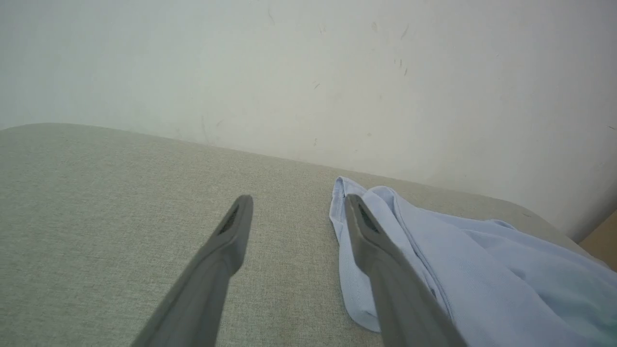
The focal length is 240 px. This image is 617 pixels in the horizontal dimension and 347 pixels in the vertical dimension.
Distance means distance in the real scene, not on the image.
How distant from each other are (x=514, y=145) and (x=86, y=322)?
2.870 feet

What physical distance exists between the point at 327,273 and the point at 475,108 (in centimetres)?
57.7

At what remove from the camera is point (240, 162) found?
387mm

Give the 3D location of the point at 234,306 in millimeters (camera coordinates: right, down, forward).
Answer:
(-54, 105, 180)

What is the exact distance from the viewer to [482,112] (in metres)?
0.58

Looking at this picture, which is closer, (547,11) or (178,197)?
(178,197)

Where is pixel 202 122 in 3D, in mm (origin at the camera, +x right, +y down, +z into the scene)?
(-241, -106, 552)

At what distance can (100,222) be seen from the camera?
0.711ft

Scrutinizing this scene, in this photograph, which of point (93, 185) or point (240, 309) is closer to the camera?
point (240, 309)

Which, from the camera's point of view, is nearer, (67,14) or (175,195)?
(175,195)

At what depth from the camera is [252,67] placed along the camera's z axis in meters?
0.50

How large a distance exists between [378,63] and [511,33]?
0.30 m

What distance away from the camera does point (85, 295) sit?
163mm

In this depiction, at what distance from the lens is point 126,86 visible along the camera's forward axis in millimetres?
503

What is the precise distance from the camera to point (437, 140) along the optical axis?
0.61 metres

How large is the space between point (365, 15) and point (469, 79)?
28.3 cm

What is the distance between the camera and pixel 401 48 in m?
0.49

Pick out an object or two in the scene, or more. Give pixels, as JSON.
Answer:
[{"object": "garment", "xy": [482, 280]}]
